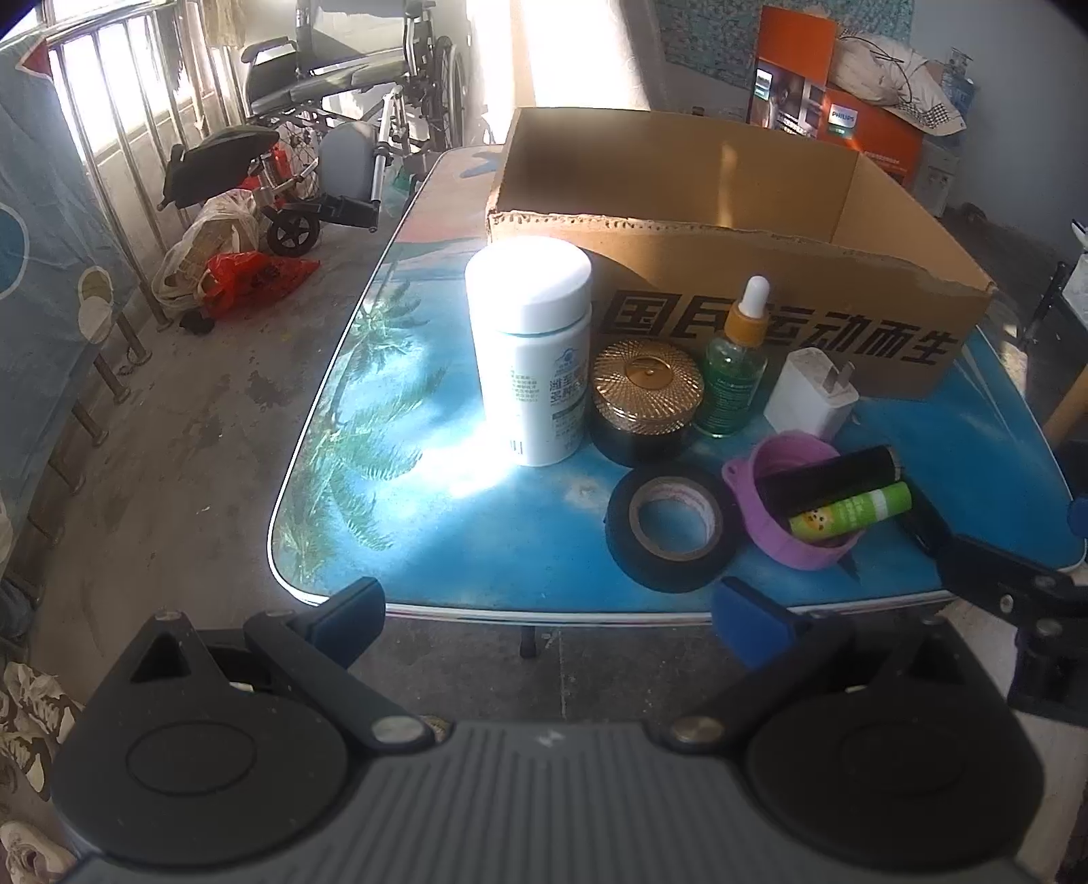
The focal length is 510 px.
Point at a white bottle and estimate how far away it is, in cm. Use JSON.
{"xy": [527, 287], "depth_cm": 19.0}
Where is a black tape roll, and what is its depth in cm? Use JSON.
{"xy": [651, 566], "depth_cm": 22.5}
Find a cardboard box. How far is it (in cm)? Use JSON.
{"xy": [678, 207], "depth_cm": 40.8}
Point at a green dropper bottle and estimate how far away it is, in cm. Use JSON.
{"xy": [734, 360], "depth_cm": 24.0}
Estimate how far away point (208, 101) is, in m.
1.140
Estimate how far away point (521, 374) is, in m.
0.215
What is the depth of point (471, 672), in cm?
66.3
